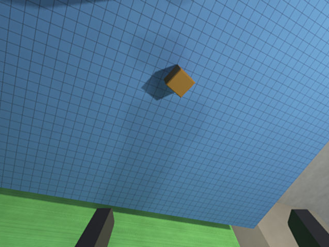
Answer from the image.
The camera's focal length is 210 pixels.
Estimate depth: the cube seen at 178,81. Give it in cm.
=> Roughly 29.8 cm from the viewpoint.
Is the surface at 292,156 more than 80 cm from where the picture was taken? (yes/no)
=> No.
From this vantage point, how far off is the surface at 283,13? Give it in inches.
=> That's 11.7 in.
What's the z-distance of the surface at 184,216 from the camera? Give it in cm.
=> Depth: 48.9 cm.
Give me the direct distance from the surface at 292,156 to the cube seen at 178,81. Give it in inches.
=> About 12.8 in apart.
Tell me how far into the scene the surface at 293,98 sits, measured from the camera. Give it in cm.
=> Its depth is about 36.9 cm.
